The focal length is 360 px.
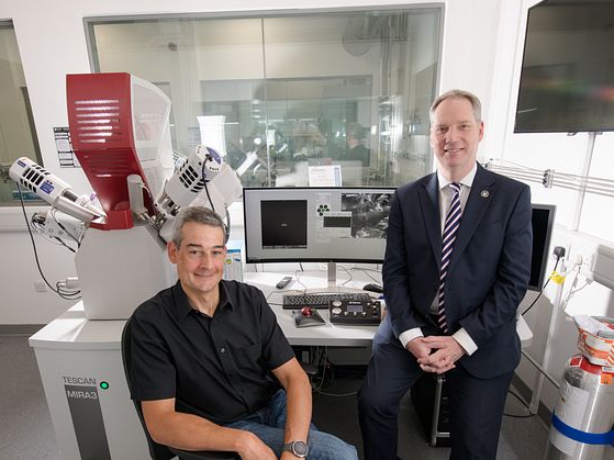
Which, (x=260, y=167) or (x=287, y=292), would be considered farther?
(x=260, y=167)

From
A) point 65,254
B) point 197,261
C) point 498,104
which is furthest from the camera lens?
point 65,254

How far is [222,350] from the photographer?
1214mm

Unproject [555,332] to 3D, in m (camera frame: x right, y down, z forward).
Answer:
(1.29, 0.53, 1.90)

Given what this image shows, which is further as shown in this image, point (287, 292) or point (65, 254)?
point (65, 254)

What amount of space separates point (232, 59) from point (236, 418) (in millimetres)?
2343

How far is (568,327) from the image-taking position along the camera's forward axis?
1.81m

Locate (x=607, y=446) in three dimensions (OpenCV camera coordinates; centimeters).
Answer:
(129, 93, 156)

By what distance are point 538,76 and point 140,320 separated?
2057mm

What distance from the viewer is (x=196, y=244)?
118cm

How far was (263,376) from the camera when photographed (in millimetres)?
1323

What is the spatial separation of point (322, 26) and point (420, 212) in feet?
5.87

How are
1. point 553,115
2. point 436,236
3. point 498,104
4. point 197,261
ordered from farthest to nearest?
1. point 498,104
2. point 553,115
3. point 436,236
4. point 197,261

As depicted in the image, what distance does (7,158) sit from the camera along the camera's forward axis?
2.87m

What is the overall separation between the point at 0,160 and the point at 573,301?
3.96 metres

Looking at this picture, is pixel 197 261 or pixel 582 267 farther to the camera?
pixel 582 267

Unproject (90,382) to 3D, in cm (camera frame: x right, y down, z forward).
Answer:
(-87, 61, 146)

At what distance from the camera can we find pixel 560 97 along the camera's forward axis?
164 centimetres

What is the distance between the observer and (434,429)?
5.99 ft

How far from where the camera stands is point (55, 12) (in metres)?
2.46

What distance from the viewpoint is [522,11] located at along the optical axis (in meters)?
2.16

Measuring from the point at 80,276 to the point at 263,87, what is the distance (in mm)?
1777

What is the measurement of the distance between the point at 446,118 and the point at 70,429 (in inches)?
77.2
